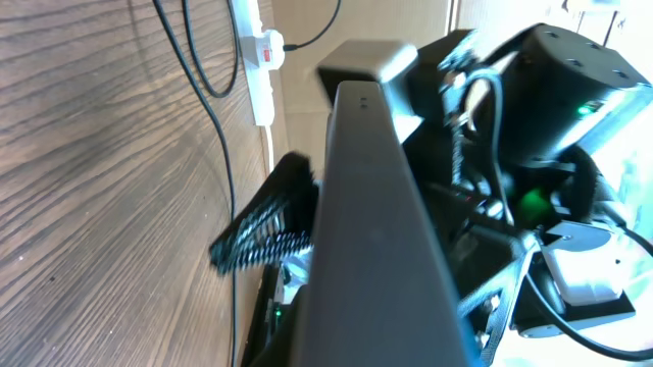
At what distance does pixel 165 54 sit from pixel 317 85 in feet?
2.151

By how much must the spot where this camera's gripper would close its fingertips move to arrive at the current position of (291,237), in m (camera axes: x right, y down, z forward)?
(-0.022, 0.000, 0.115)

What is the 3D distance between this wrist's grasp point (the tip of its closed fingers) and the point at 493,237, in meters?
0.074

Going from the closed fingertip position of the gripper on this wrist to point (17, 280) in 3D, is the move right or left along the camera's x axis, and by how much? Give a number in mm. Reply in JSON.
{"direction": "left", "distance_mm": 129}

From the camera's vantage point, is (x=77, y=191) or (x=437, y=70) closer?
(x=437, y=70)

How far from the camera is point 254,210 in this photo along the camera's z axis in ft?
0.617

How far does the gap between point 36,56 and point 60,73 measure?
0.045ft

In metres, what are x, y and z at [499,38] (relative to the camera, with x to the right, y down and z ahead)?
(0.434, -0.369, 0.829)

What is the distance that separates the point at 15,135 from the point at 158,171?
0.113m

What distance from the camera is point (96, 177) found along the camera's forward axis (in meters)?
0.185

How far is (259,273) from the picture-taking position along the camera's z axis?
1.798 ft

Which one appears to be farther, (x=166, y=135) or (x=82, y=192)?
(x=166, y=135)

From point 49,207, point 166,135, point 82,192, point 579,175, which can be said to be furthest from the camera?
point 166,135

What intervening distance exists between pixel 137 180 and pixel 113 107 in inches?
1.95

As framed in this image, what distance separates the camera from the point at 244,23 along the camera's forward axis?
0.475 m

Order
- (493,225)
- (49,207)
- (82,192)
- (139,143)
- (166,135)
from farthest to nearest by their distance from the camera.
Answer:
(166,135), (139,143), (82,192), (49,207), (493,225)

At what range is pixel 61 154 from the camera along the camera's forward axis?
0.162 meters

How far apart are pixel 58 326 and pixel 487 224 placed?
200 millimetres

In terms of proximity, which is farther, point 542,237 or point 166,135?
point 166,135

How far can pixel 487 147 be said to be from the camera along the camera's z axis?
19.7cm

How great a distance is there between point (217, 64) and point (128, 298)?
284 millimetres

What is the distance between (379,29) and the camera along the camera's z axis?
2.709 ft

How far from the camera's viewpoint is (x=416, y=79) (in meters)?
0.138

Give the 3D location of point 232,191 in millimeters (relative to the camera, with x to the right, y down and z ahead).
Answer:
(-115, 9, 400)

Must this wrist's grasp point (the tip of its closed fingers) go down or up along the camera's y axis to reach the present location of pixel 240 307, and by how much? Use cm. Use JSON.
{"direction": "down", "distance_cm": 12.8}

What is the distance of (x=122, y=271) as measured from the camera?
0.203m

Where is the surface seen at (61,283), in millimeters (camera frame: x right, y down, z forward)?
(-129, 48, 158)
